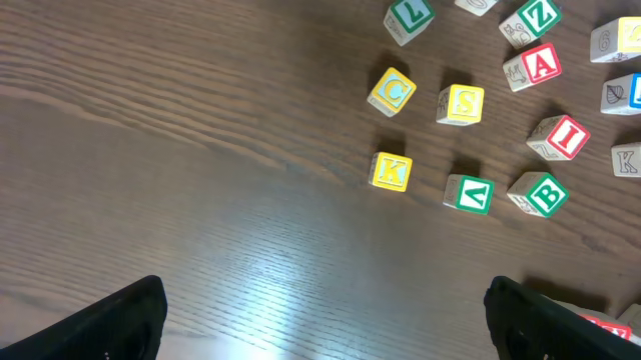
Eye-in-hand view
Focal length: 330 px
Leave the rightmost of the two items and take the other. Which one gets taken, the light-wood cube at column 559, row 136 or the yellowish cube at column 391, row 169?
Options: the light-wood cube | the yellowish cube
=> the yellowish cube
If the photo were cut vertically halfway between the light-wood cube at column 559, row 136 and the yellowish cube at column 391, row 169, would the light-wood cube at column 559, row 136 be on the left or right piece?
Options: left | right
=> right
